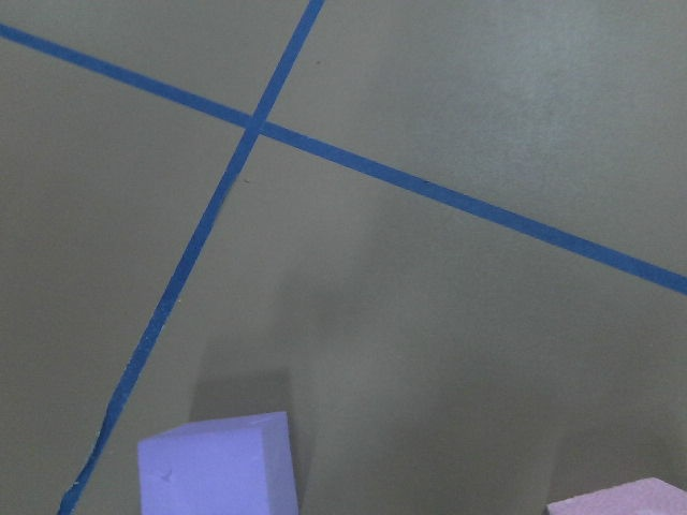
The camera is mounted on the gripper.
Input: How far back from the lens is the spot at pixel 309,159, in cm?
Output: 31.9cm
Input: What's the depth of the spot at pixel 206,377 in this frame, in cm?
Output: 29.8cm
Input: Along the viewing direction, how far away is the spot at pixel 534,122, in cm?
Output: 30.9cm
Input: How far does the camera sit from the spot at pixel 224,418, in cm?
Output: 29.2cm
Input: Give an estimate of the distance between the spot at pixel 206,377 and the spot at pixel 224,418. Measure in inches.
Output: 1.1in
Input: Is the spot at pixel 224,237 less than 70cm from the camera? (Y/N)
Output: Y
